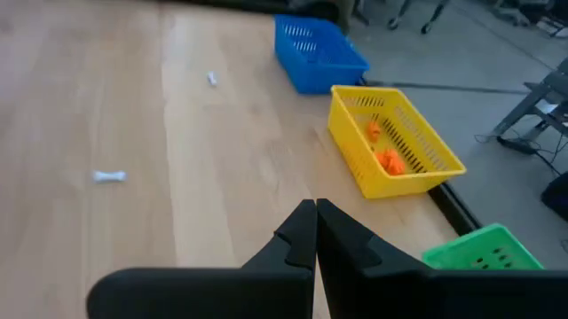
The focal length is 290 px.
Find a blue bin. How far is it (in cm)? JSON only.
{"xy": [319, 53], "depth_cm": 54.3}
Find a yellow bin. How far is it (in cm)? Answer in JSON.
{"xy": [395, 143], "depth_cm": 40.5}
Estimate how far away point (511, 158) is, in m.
2.14
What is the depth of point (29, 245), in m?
0.21
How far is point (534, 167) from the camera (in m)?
2.13
